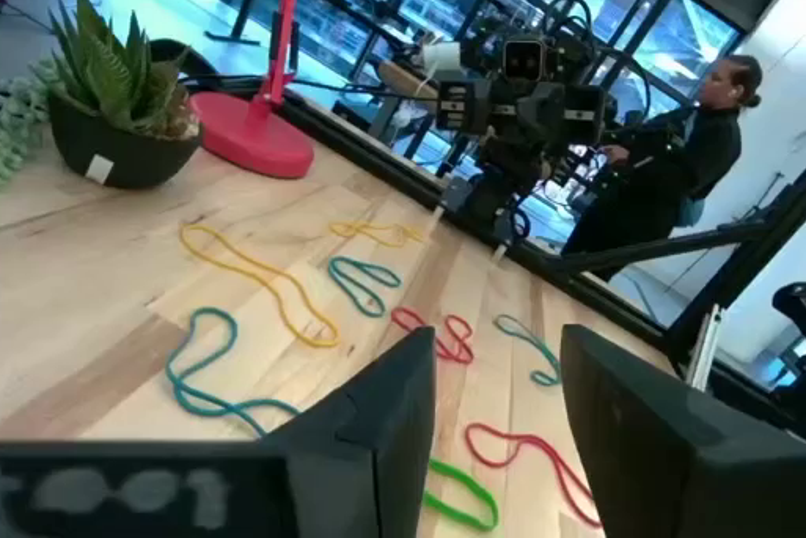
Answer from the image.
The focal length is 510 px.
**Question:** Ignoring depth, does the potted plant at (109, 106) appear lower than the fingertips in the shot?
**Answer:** No.

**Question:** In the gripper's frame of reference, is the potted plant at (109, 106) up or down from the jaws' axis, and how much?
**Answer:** It's 1.5 inches up.

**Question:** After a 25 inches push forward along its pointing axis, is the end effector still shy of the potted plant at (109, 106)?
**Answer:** no

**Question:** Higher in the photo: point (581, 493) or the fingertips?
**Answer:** In the photo, the fingertips appear higher than point (581, 493).

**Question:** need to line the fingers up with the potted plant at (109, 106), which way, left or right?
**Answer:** It's left for the potted plant at (109, 106).

